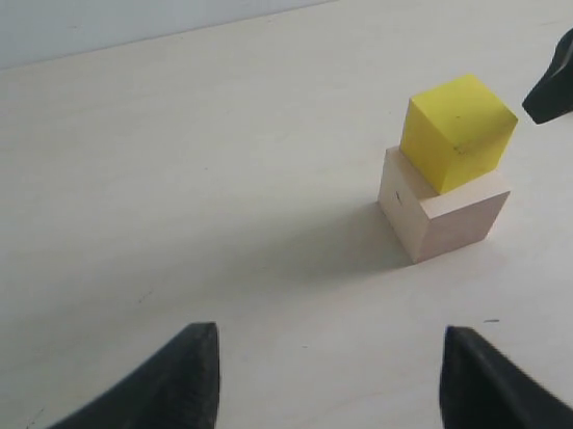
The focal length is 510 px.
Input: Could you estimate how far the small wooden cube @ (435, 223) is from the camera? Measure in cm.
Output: 42.1 centimeters.
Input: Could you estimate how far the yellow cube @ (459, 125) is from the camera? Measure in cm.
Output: 38.3 centimeters.
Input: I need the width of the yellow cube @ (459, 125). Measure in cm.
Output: 8.1 centimeters.
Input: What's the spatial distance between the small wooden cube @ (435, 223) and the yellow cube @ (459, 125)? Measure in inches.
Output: 3.3 inches.
